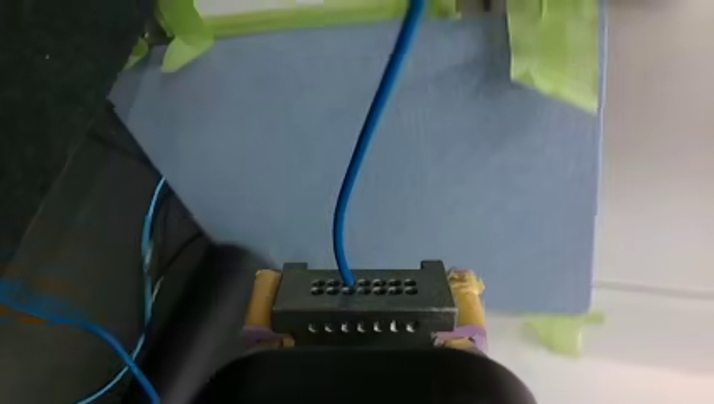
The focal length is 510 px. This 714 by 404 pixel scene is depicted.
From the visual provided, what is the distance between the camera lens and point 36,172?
0.391 m

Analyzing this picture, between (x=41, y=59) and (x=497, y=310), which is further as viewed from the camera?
(x=497, y=310)

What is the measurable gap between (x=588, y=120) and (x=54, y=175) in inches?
18.61

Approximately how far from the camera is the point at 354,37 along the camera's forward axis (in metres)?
0.504

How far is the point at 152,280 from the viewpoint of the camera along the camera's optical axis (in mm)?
789

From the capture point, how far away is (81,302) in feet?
2.244

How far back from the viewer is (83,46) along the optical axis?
411mm

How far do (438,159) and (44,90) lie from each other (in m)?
0.394

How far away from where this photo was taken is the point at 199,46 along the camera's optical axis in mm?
550

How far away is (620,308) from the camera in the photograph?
2.463 feet

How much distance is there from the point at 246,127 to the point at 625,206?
469 millimetres

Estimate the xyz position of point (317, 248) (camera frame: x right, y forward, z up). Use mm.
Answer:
(-67, 816, -52)

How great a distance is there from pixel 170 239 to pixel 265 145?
0.277 m

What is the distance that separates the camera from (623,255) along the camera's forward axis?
0.675 metres

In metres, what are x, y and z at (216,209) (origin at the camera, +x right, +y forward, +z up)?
(-0.229, 0.815, 0.011)

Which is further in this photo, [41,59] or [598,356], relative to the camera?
[598,356]

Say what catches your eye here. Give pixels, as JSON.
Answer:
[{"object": "blue cable", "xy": [356, 165]}, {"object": "black connector", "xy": [362, 297]}]

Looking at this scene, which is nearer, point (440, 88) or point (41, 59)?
point (41, 59)
